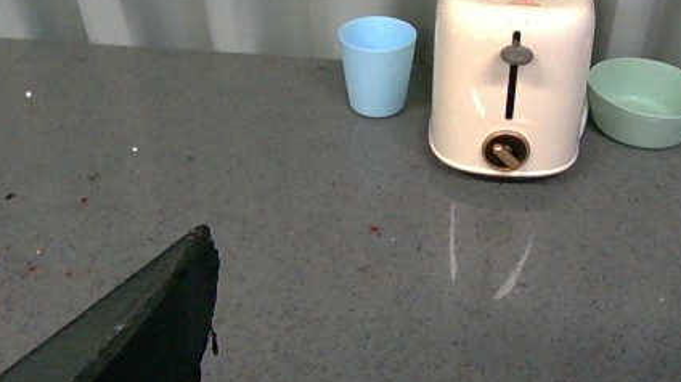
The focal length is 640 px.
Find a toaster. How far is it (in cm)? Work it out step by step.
Location: (513, 48)
Edge pixels: (433, 49), (590, 60)
Span in the image = √((590 − 433)² + (60 − 49)²) = 157 px
Actual span ≈ 12.8 cm
Distance from the camera = focal length × actual span ÷ span in the image = 640 × 12.8 ÷ 157 = 52.2 cm
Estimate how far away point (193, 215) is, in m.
0.526
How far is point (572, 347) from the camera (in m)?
0.424
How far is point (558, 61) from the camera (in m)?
0.499
